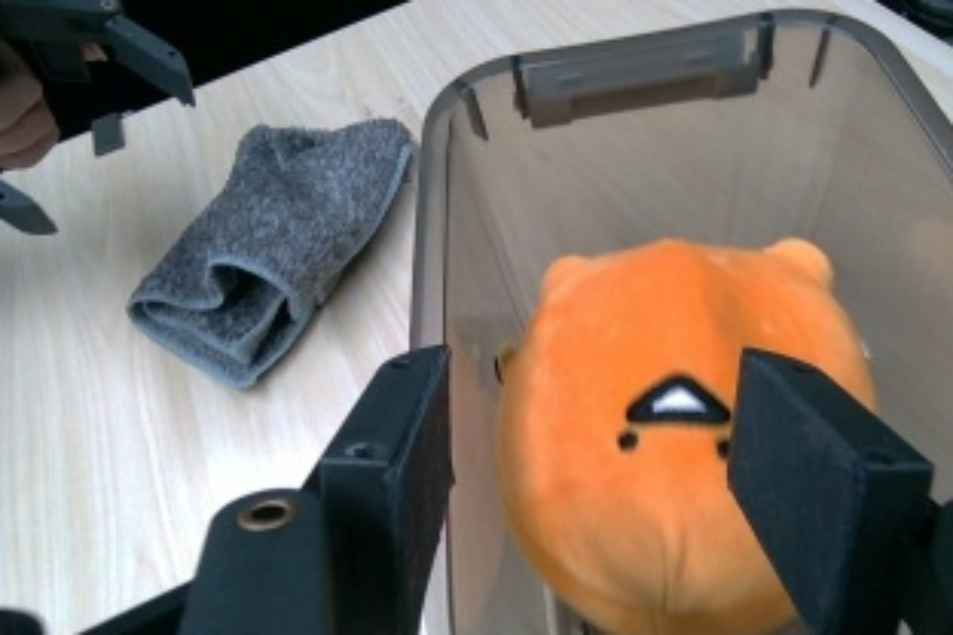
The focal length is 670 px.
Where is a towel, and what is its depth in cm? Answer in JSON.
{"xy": [224, 303], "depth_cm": 36.2}
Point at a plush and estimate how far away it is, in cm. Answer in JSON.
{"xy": [624, 517], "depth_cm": 17.7}
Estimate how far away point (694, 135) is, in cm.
27.7
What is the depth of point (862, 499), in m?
0.070
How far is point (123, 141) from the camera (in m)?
0.481
